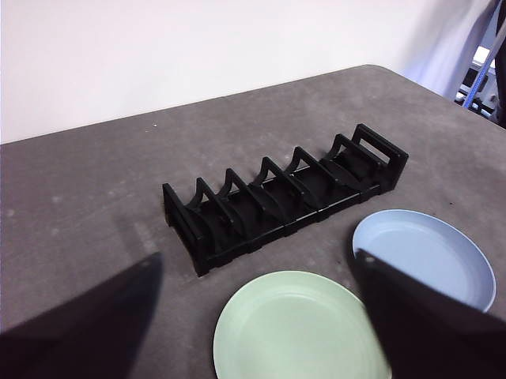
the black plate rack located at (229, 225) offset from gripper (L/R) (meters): left 0.04
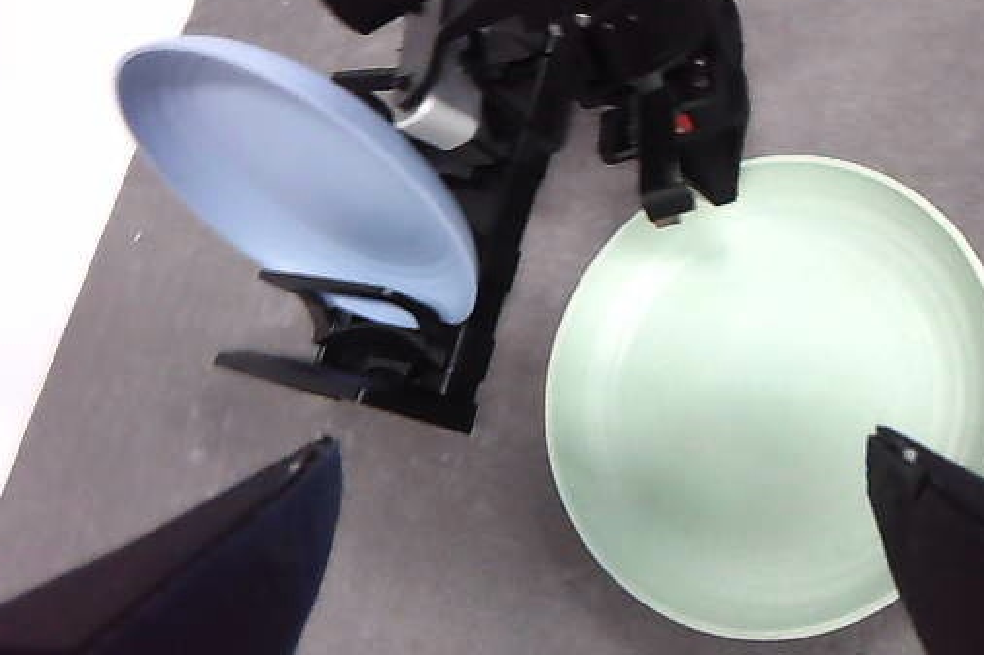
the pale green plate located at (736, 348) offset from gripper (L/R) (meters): right 0.06
